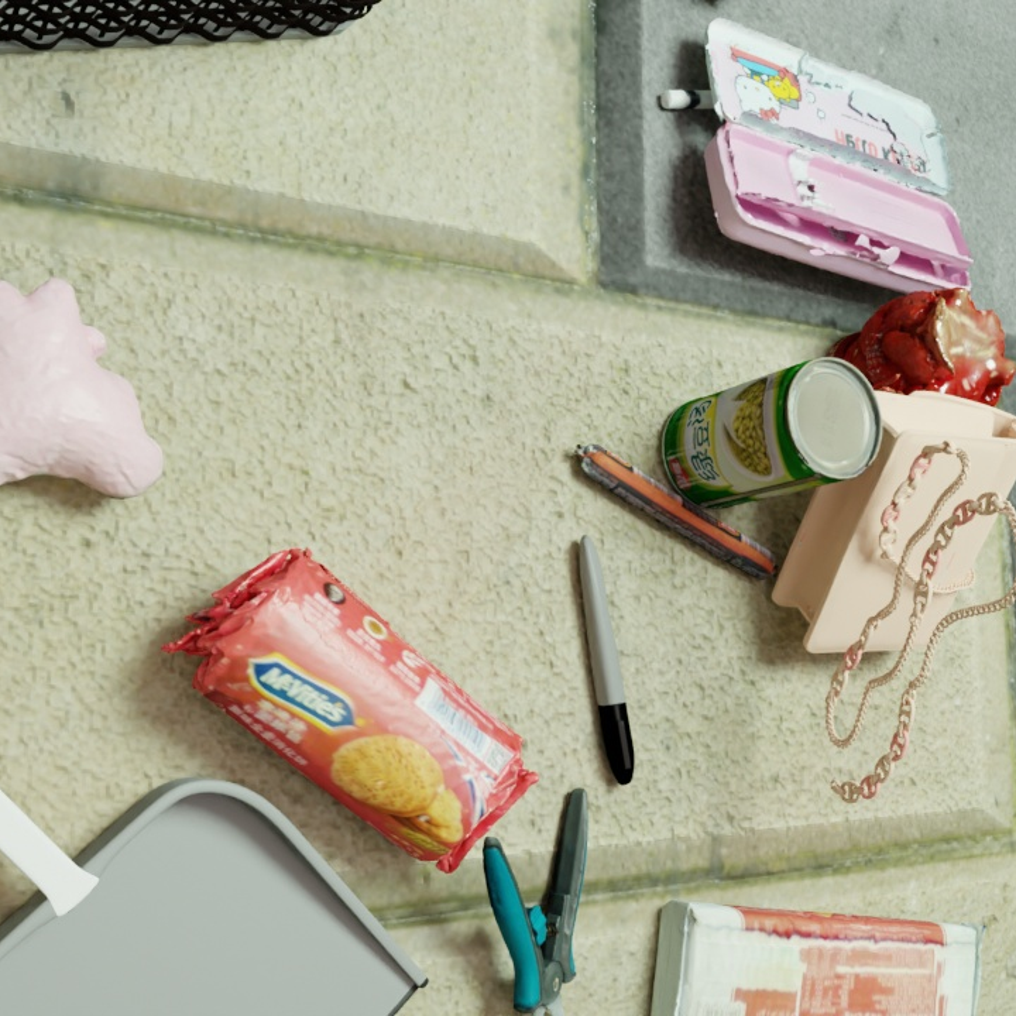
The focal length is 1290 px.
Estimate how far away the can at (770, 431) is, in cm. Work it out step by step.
Edges: (661, 460), (878, 406)
True span: about 12.5 cm
Apparent span = sqrt((878 - 661)^2 + (460 - 406)^2) = 224 px
Depth = focal length * true span / apparent span = 1290 * 12.5 / 224 = 72.0 cm
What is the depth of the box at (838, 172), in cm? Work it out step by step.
Edges: (713, 21), (967, 286)
True span: about 23.2 cm
Apparent span = sqrt((967 - 713)^2 + (286 - 21)^2) = 367 px
Depth = focal length * true span / apparent span = 1290 * 23.2 / 367 = 81.5 cm
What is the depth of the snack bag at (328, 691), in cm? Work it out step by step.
Edges: (213, 593), (488, 832)
True span: about 16.9 cm
Apparent span = sqrt((488 - 213)^2 + (832 - 593)^2) = 364 px
Depth = focal length * true span / apparent span = 1290 * 16.9 / 364 = 59.9 cm
